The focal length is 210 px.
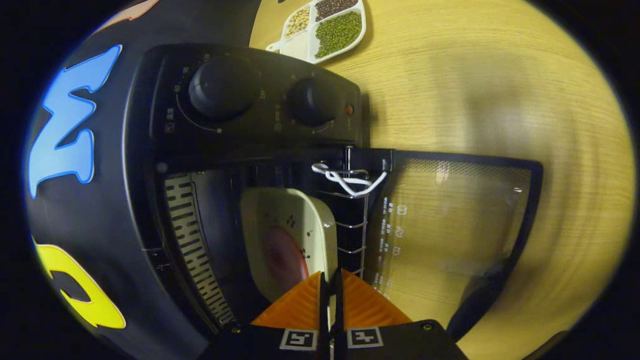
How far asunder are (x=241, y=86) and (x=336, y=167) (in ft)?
0.359

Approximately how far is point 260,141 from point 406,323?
0.129m

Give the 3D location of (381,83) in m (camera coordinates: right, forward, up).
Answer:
(0.061, 0.180, 0.112)

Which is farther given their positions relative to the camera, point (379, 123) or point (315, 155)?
point (379, 123)

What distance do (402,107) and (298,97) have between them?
106 millimetres

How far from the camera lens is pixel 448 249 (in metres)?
0.160

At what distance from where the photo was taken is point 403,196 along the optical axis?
0.620ft

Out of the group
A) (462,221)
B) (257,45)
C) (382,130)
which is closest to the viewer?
(462,221)

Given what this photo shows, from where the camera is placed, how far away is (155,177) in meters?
0.076

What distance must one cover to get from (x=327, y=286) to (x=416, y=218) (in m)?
0.117

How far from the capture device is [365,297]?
0.096m

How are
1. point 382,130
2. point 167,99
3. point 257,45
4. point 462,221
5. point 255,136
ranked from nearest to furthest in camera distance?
point 167,99, point 255,136, point 462,221, point 382,130, point 257,45

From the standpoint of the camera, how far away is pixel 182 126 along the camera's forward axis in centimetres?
8.1

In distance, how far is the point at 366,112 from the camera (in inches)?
7.92

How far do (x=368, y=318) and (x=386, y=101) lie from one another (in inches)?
7.90

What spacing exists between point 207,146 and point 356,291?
0.411ft

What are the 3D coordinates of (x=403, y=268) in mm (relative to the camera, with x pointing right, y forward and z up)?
(95, 199, -115)

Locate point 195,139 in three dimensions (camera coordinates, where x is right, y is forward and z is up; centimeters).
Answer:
(-6.3, 8.8, 2.4)

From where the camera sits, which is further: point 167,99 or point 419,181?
point 419,181

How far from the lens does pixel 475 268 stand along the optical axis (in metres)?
0.138

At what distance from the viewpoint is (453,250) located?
0.156 meters

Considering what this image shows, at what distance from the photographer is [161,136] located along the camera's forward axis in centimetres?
7.4

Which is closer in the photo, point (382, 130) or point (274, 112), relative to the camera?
point (274, 112)
